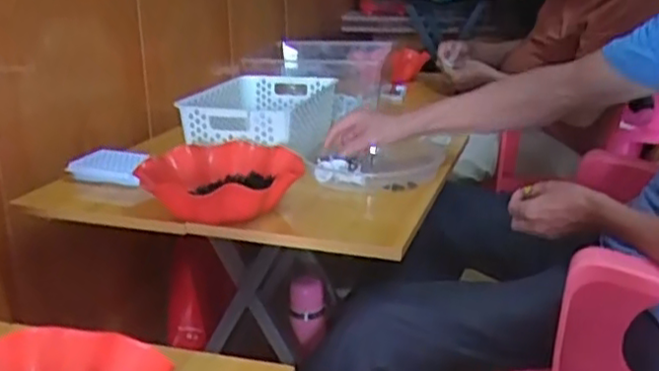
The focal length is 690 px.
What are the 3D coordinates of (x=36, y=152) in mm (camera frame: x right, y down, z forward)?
(-506, -57, 1198)

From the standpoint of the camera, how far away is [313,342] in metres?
1.235

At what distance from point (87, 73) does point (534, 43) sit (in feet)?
3.092

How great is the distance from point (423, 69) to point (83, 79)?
892mm

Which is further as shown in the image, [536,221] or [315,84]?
[315,84]

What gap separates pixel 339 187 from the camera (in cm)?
106.1

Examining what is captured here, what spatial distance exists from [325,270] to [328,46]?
0.568 meters

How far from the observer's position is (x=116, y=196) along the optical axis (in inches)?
43.22

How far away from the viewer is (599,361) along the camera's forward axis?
87.5 cm

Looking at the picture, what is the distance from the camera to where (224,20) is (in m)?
1.781

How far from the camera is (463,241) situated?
1.226 m

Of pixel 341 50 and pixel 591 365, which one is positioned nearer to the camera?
pixel 591 365

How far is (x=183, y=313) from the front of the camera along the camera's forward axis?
59.89 inches

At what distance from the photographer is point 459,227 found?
47.18 inches

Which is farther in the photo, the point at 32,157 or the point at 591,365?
the point at 32,157

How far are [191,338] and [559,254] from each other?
2.631ft

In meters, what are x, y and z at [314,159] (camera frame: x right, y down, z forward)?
(-0.025, -0.043, 1.128)

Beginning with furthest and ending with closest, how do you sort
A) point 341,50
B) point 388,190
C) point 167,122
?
point 341,50
point 167,122
point 388,190

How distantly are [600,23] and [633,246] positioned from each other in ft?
3.297

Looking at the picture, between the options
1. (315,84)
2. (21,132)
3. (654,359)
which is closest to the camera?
(654,359)

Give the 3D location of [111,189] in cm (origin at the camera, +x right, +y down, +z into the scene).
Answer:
(-34.4, 0.7, 109.4)

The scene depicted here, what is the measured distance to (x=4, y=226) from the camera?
1.122 m

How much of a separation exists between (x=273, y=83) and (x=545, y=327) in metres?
0.690
